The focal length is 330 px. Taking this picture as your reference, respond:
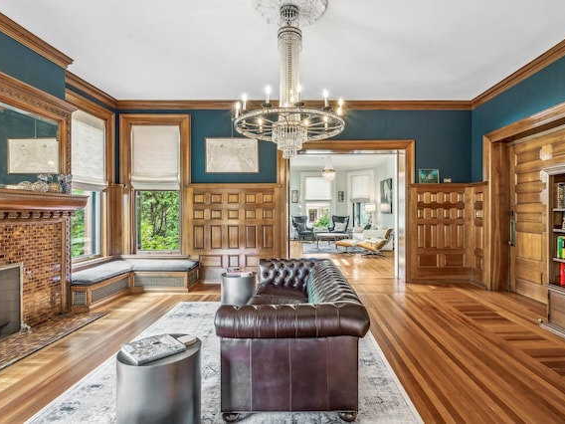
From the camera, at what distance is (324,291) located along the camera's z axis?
267cm

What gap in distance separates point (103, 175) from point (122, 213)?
73 cm

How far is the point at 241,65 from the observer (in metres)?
4.58

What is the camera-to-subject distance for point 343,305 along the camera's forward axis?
2.11 m

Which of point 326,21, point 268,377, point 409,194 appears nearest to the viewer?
point 268,377

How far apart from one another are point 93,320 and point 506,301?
567cm

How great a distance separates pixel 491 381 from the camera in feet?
8.53

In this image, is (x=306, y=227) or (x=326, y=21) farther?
(x=306, y=227)

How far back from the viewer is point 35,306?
3.98 meters

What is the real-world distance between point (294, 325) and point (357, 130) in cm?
481

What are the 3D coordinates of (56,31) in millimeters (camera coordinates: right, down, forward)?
(-2527, -2020, 3810)

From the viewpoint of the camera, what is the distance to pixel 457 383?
2578 mm

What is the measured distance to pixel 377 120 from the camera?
6139mm

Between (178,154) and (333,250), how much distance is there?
6208mm

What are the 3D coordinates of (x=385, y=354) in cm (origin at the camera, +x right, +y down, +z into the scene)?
(98, 135, 313)

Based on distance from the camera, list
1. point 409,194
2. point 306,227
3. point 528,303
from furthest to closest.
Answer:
point 306,227, point 409,194, point 528,303

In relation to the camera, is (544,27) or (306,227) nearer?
(544,27)

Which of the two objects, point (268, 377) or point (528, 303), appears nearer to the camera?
point (268, 377)

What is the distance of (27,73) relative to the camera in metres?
3.92

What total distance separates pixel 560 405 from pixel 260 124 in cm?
318

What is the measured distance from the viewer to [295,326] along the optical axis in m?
2.06

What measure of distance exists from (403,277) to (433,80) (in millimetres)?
3454

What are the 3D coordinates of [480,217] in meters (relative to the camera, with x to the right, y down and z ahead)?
(3.45, 0.09, 5.66)
